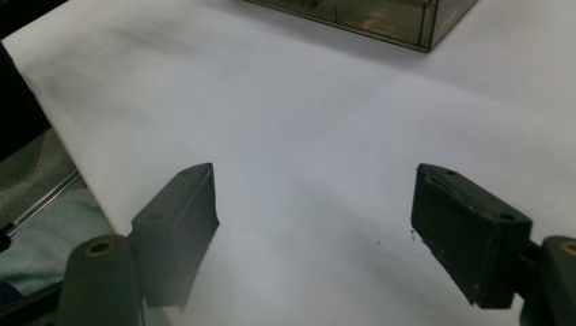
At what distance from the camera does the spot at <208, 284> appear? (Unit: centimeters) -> 15.1 cm
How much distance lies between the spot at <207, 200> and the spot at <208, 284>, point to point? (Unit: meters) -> 0.079 m
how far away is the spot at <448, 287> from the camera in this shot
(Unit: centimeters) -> 12.5 cm
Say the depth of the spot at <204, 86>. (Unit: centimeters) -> 24.3 cm
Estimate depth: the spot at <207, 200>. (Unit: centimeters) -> 9.2 cm
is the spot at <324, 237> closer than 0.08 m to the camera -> no
